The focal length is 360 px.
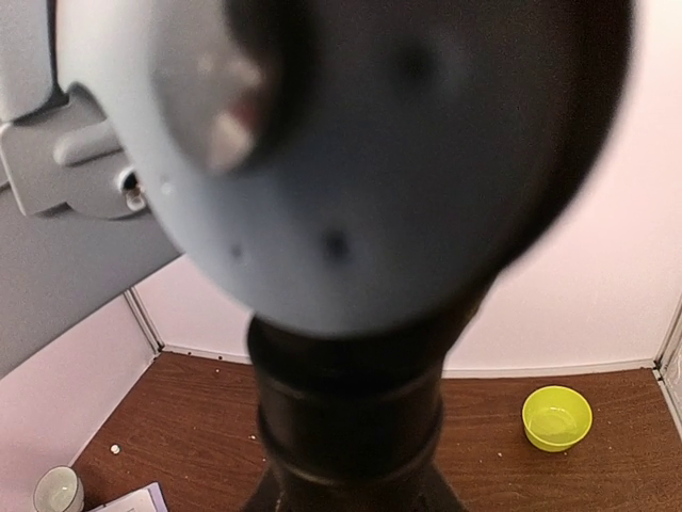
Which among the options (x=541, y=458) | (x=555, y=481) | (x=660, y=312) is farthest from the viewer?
(x=660, y=312)

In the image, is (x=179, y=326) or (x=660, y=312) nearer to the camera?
(x=660, y=312)

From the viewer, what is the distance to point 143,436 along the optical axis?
0.575 m

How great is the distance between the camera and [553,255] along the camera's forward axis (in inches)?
19.54

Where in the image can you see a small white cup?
(59, 491)

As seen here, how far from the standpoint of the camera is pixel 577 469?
1.291ft

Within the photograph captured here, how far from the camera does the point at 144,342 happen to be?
82.4cm

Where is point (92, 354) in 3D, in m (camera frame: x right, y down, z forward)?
(-0.579, 0.230, 0.661)

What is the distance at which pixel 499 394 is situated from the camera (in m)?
0.563

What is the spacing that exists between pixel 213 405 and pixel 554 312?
65.7 cm

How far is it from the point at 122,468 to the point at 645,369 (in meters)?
1.010

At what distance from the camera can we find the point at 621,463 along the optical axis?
372mm

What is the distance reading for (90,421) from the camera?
596mm

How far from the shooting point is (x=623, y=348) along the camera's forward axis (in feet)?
1.752

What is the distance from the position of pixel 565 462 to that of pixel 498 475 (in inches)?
4.30

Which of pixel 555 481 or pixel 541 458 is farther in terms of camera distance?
pixel 541 458

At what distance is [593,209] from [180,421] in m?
0.812

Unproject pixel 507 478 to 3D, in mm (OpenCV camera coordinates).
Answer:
(235, 326, 420)
